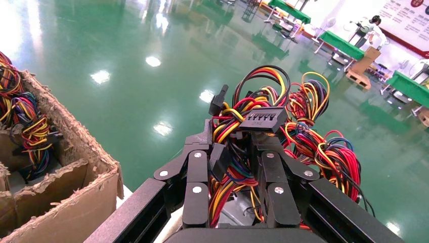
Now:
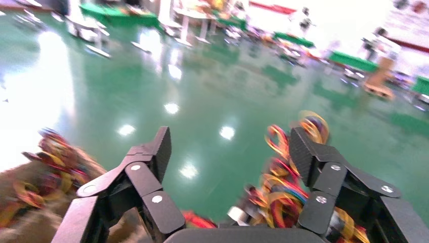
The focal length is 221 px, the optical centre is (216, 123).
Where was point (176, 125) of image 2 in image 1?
[156, 79]
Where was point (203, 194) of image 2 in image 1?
[174, 151]
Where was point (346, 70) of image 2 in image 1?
[333, 52]
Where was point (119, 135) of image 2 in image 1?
[93, 81]
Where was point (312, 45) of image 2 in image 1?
[308, 20]
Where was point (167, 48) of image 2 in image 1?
out of view
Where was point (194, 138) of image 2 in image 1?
[172, 95]
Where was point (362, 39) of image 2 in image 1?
[357, 23]
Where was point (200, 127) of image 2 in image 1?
[180, 85]
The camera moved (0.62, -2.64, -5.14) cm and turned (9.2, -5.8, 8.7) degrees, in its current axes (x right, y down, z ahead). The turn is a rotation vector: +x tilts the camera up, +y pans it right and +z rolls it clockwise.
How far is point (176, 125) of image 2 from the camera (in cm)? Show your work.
Match in image 1: (156, 79)
Lens distortion: small
Without the rotation = (156, 79) rotated by (-9.2, 5.8, -8.7) degrees = (177, 123)
Parallax in y = 123 - 125 = -2 px, too small to triangulate
Depth ≈ 235.4 cm
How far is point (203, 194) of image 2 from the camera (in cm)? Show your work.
Match in image 1: (174, 151)
Lens distortion: small
Without the rotation = (174, 151) rotated by (-9.2, 5.8, -8.7) degrees = (203, 192)
Parallax in y = 192 - 194 = -2 px, too small to triangulate
Depth ≈ 167.7 cm
